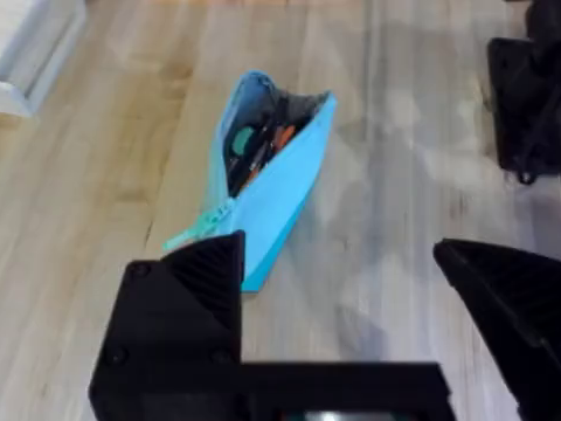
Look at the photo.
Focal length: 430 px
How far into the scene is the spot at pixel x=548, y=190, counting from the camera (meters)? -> The camera sees the spot at pixel x=548, y=190 at a depth of 0.511 meters.
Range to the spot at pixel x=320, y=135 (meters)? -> The spot at pixel x=320, y=135 sits 0.424 meters from the camera.
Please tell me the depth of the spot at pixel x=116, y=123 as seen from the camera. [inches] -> Measured from the camera, the spot at pixel x=116, y=123 is 19.9 inches away.
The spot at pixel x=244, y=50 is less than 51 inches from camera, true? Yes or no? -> Yes
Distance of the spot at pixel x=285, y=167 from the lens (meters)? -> Seen from the camera, the spot at pixel x=285, y=167 lies at a depth of 0.398 meters.
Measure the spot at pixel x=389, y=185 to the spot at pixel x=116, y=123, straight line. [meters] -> The 3D distance between the spot at pixel x=389, y=185 and the spot at pixel x=116, y=123 comes to 0.333 meters.
